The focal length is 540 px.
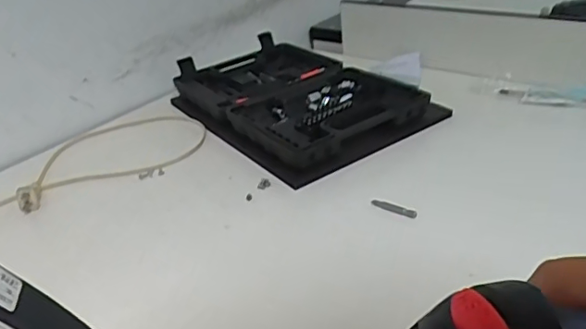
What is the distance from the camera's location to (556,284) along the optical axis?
0.181m

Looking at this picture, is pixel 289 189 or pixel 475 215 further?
pixel 475 215

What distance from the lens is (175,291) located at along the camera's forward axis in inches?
18.27

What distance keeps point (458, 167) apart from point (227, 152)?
31.2 cm

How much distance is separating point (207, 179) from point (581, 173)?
510mm

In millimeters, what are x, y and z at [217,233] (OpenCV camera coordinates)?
(-76, 69, 536)

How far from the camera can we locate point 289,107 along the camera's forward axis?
2.352 ft

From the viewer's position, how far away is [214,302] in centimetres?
44.9

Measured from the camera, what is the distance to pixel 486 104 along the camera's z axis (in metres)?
0.719

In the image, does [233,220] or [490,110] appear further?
[490,110]

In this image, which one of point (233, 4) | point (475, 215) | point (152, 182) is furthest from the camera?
point (233, 4)

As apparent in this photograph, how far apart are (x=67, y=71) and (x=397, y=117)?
45.7 centimetres

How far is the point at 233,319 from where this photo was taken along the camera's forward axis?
1.439 ft

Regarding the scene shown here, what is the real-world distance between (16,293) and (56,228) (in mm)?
411

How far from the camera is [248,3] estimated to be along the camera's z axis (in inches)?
38.95

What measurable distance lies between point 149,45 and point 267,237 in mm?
452

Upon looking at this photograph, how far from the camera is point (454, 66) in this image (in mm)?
808

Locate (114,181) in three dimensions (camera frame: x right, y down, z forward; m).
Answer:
(-0.215, 0.021, 0.645)

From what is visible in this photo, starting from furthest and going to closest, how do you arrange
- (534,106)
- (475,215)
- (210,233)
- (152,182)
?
(475,215) > (534,106) > (152,182) > (210,233)

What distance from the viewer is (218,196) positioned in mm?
590

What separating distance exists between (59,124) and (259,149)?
1.063 feet

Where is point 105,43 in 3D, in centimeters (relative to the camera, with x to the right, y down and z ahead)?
(-26.8, -17.3, 77.0)

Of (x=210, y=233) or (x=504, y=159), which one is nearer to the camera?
(x=210, y=233)
